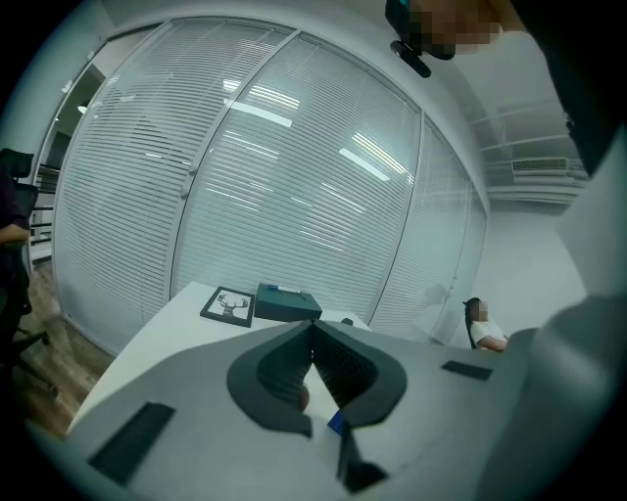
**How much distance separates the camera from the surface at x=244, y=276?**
0.556 m

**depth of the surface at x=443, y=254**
1.002 m

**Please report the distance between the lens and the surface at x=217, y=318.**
0.350 m

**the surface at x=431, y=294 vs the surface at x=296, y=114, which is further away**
The surface at x=431, y=294

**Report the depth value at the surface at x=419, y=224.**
0.838 m

